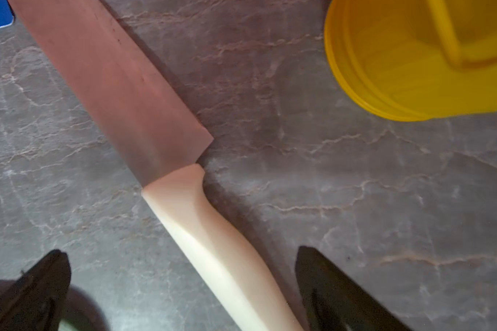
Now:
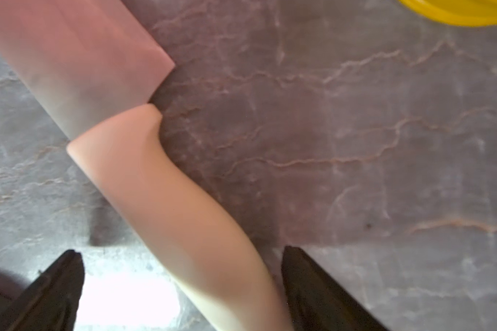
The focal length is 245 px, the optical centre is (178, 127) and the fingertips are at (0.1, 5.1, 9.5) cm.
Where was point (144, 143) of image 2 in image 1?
[195, 189]
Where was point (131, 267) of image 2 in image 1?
[174, 286]
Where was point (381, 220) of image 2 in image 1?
[357, 254]
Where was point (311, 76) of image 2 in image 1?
[302, 148]
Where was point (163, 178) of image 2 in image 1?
[207, 214]
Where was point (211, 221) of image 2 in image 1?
[239, 247]
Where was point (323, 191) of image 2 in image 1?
[315, 230]
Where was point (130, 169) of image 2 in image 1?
[185, 208]
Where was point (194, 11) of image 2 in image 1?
[225, 104]
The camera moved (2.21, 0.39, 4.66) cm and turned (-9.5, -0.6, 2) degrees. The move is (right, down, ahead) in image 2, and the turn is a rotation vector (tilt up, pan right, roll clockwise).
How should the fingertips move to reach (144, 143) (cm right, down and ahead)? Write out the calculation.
Same point in image 1: (195, 189)
Lens distortion: small
With the camera's turn undone = (195, 189) rotated by (9.5, 0.6, -2) degrees = (198, 147)
Disparity in x = 198 - 144 = 54 px
Pixels from centre = 198 - 178 = 20 px
Depth = (focal length × move right - pixels from centre × move ahead) / disparity = (245 × 2.21 - 20 × 4.66) / 54 = (541.45 - 93.2) / 54 = 448.25 / 54 = 8.3 cm
Right of the camera = (x - centre x) × depth / focal length = (144 - 178) × 8.3 / 245 = -1.2 cm
Down from the camera = (y - centre y) × depth / focal length = (143 - 127) × 8.3 / 245 = 0.5 cm
Offset = (right, down, depth) - fingertips = (-1.2, 0.5, 8.3) - (0.1, 5.1, 9.5) = (-1.3, -4.6, -1.2) cm
Between the fingers? no
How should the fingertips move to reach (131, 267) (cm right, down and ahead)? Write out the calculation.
Same point in image 1: (174, 286)
Lens distortion: small
With the camera's turn undone = (174, 286) rotated by (9.5, 0.6, -2) degrees = (181, 233)
Disparity in x = 181 - 131 = 50 px
Pixels from centre = 181 - 178 = 3 px
Depth = (focal length × move right - pixels from centre × move ahead) / disparity = (245 × 2.21 - 3 × 4.66) / 50 = (541.45 - 13.98) / 50 = 527.47 / 50 = 10.5 cm
Right of the camera ≈ -2.0 cm
Down from the camera ≈ 5.6 cm
Offset = (right, down, depth) - fingertips = (-2.0, 5.6, 10.5) - (0.1, 5.1, 9.5) = (-2.1, 0.5, 1.0) cm
Between the fingers? maybe
